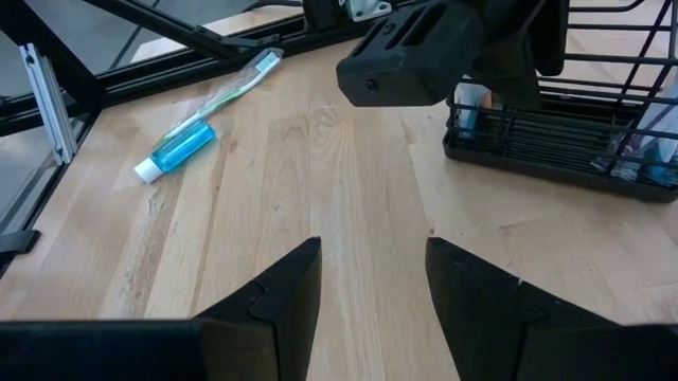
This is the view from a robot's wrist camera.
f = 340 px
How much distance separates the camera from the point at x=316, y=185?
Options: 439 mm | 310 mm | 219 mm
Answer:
310 mm
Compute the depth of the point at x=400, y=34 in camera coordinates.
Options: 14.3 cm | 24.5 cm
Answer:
14.3 cm
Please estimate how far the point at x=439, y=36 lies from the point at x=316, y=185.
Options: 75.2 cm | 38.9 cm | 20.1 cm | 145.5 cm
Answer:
20.1 cm
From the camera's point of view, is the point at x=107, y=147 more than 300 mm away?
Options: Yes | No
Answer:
Yes
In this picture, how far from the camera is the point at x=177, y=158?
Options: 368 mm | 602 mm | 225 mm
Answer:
368 mm
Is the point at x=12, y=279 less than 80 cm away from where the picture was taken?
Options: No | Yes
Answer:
Yes
